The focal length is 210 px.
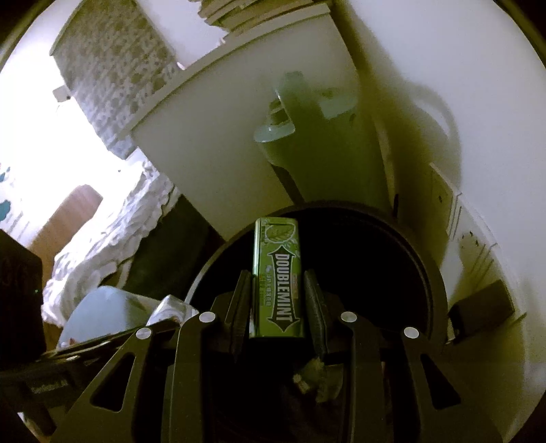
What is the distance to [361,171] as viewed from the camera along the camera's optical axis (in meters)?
0.282

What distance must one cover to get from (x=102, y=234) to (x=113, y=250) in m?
0.952

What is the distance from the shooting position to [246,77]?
13.74 inches

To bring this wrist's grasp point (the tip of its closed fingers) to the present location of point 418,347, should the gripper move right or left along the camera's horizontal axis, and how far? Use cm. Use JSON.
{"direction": "right", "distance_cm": 5.2}

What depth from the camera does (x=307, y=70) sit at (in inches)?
13.16

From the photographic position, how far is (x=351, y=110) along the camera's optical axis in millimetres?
220

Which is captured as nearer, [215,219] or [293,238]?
[293,238]

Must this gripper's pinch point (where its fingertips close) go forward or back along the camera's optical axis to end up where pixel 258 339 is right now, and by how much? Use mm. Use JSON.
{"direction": "back", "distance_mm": 36}

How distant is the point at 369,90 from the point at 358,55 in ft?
0.283

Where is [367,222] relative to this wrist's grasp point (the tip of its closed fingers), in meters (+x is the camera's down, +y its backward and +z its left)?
(-0.042, -0.077, -0.095)

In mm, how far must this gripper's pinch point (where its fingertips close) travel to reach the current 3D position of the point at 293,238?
32

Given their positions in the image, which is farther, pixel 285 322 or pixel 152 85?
pixel 152 85

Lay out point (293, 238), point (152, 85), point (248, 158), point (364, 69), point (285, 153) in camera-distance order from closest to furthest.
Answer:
point (293, 238) < point (285, 153) < point (364, 69) < point (248, 158) < point (152, 85)

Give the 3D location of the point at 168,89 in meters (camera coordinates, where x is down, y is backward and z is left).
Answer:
(-0.310, -0.355, 0.239)

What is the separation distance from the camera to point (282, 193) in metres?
0.559

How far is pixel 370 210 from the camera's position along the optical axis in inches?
8.18

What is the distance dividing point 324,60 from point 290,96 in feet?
0.757

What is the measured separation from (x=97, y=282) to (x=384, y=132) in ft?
2.970

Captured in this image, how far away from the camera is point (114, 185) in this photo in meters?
1.985

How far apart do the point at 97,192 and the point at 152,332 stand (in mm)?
3073

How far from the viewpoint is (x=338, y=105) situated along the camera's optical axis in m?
0.220

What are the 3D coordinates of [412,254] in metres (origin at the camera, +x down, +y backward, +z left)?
(0.023, -0.153, -0.118)

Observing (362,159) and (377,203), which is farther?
(377,203)

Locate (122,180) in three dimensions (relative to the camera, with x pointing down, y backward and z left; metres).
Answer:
(-0.548, -1.927, 1.750)

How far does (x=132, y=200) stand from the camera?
131.7cm

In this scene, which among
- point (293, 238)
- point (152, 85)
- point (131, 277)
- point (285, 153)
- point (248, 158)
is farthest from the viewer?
point (152, 85)

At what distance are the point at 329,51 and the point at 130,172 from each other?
2.305m
